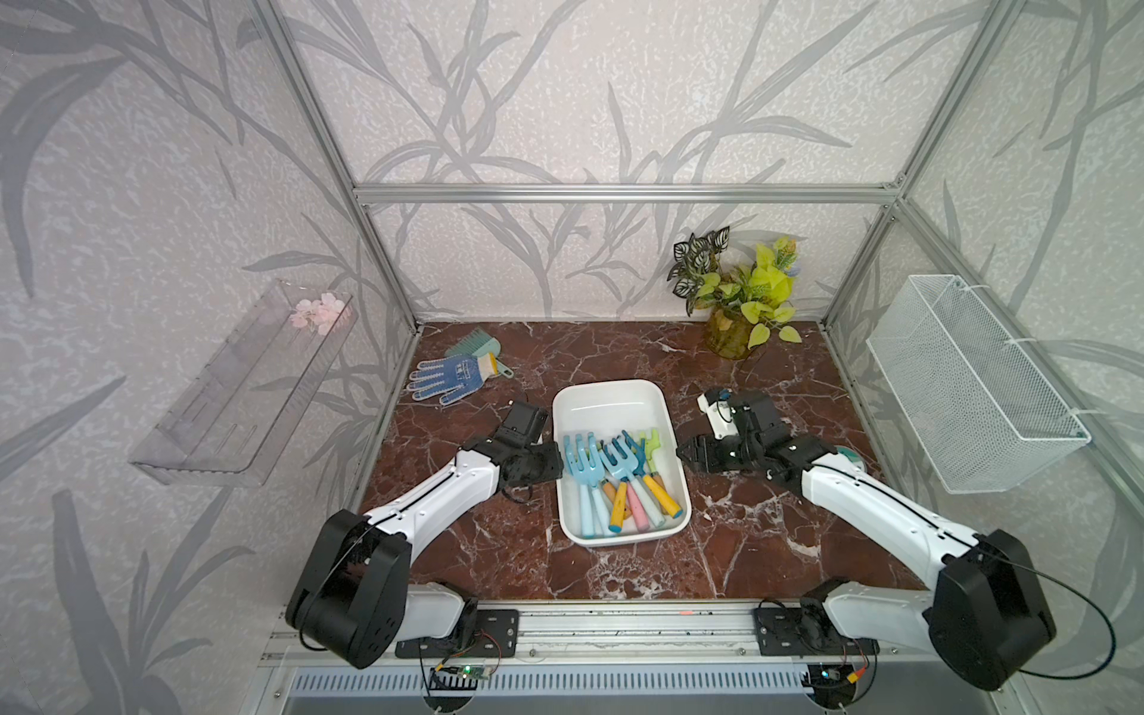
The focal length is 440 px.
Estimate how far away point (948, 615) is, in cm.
42.4
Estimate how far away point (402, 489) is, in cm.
92.0
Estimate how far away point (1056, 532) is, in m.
0.657
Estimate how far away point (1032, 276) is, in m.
0.694
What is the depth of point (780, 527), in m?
0.871
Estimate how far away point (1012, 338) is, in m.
0.688
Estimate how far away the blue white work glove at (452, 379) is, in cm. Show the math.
Actual size ≈ 22.8 cm
Endpoints: (406, 387), (497, 371)
Size in pixels = sqrt((497 - 406)^2 + (387 - 371)^2) = 92 px
Distance = focal length * actual size / size in pixels = 440 * 22.8 / 92 = 109.0 cm
